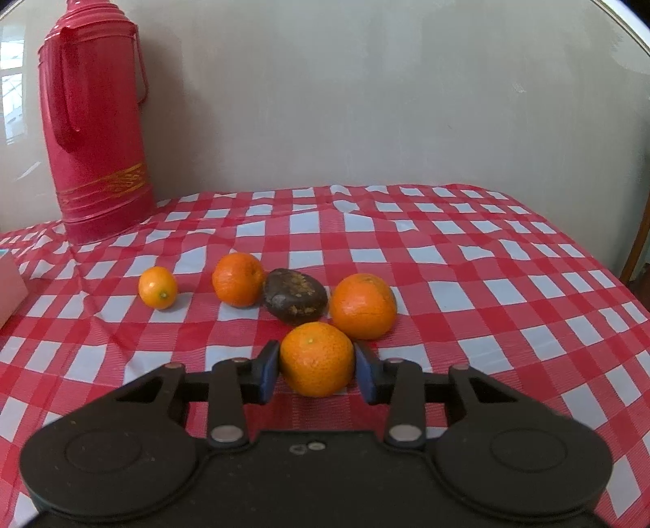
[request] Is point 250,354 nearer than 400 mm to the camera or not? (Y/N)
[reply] Y
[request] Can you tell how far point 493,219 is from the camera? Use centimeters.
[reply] 35.0 cm
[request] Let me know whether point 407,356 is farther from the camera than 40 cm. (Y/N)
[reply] N
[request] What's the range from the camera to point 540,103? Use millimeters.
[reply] 381 mm
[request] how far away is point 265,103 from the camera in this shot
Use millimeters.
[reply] 388 mm
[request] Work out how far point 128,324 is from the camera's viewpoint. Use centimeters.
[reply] 19.8 cm
